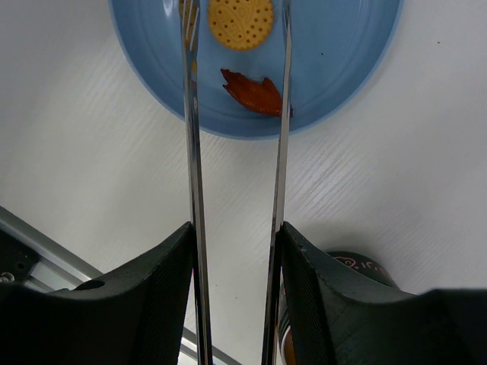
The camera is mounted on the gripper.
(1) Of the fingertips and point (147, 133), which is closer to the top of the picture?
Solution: point (147, 133)
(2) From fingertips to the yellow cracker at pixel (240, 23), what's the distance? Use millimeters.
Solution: about 153 millimetres
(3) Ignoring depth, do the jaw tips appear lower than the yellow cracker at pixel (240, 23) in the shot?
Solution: yes
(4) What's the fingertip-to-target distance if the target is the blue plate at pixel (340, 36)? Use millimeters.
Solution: about 170 millimetres
